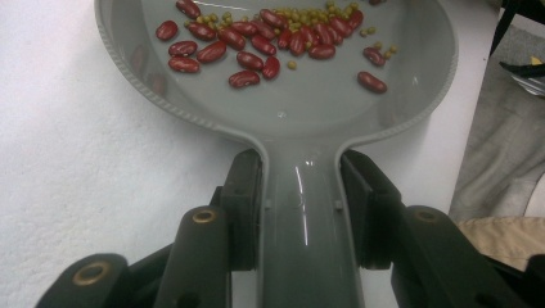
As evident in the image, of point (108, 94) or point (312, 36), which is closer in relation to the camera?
point (108, 94)

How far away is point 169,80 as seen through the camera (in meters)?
0.146

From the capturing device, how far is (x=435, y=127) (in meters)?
0.159

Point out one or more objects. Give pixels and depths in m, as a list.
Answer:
- pan handle (302, 212): 0.080 m

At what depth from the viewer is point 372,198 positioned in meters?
0.072

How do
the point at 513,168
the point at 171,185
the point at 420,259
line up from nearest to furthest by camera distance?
the point at 420,259 < the point at 171,185 < the point at 513,168

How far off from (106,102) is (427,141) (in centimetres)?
16.9

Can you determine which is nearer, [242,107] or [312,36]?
[242,107]

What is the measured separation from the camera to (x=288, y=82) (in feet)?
0.532

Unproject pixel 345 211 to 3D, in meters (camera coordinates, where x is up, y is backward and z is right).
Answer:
(-0.016, -0.080, 0.021)

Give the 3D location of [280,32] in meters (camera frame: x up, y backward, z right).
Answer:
(0.078, -0.179, 0.005)

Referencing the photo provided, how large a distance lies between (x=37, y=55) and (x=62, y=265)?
0.107 meters

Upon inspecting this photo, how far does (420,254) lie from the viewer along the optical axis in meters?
0.057

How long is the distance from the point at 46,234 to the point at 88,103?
6.2 cm

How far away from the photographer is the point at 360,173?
81 millimetres

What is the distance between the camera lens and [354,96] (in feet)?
0.529

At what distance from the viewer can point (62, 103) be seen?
13.2 cm
